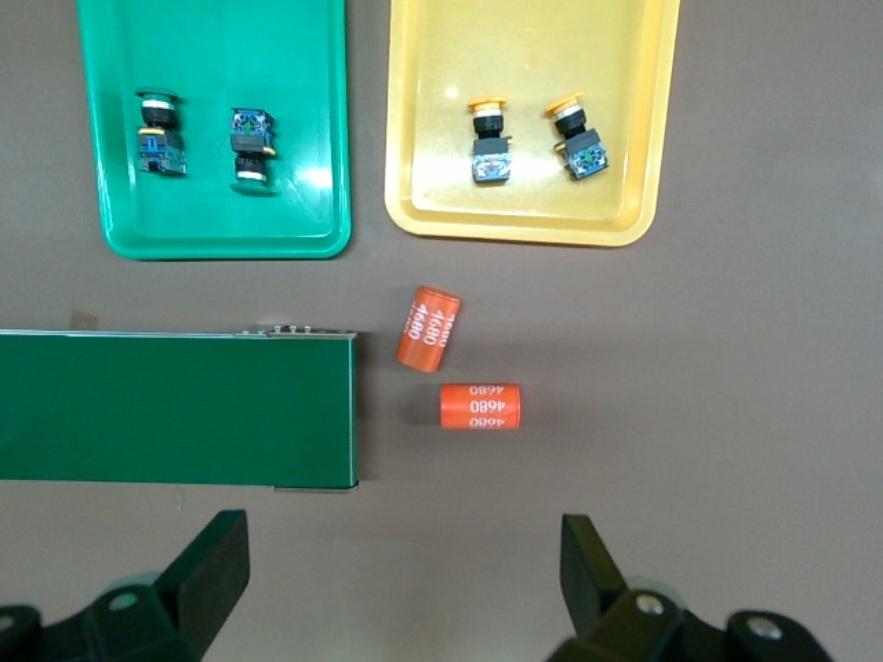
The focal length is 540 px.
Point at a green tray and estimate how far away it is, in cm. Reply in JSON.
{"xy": [209, 235], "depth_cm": 55.8}
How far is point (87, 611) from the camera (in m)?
0.104
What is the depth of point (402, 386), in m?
0.580
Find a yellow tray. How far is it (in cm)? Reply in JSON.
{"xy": [524, 222], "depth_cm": 54.0}
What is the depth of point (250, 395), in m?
0.512
